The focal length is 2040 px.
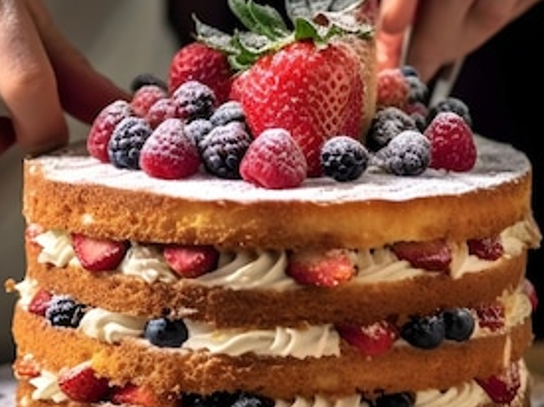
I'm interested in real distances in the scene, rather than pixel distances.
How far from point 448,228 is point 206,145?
0.97 feet

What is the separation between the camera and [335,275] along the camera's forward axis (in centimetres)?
226

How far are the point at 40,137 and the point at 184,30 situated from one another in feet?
7.89

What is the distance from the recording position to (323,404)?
7.62 ft

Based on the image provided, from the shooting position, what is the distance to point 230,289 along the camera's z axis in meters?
2.28

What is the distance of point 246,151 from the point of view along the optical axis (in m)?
2.35

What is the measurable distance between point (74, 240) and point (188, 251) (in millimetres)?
182

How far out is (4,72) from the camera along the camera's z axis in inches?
93.1

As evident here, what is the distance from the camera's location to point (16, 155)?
3.02 meters

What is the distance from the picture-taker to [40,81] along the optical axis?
93.8 inches

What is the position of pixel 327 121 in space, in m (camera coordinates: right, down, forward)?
(0.06, -0.10, 2.38)

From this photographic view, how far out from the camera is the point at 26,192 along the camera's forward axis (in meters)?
2.49

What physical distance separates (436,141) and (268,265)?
1.02ft

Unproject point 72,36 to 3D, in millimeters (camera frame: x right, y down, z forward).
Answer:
(-307, -257, 3149)

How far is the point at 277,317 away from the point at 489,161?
1.47 ft

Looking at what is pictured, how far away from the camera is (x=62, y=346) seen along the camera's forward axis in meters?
2.42

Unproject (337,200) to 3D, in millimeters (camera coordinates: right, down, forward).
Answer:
(72, -3, 2257)
